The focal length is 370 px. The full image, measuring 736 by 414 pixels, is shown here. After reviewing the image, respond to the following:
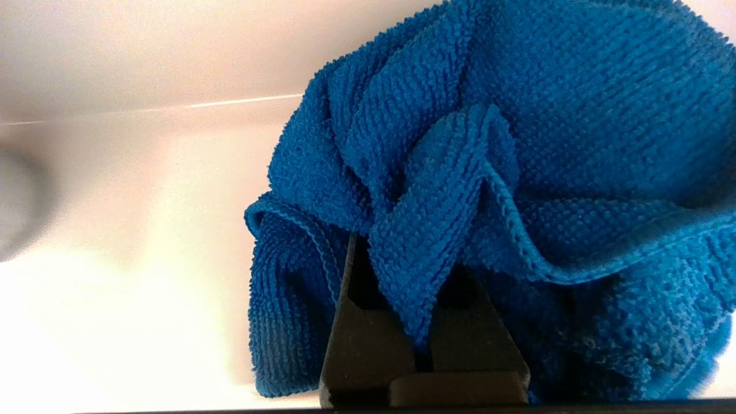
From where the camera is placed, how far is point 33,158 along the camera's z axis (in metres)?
0.282

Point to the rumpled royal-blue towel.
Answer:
(489, 173)

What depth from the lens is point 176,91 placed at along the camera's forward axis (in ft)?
0.894

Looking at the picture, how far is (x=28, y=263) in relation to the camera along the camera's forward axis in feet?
0.845

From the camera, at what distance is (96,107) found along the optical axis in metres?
0.285

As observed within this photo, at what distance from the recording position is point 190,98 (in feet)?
0.921

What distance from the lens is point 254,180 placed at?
0.274 metres

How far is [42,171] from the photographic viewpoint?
0.279 metres
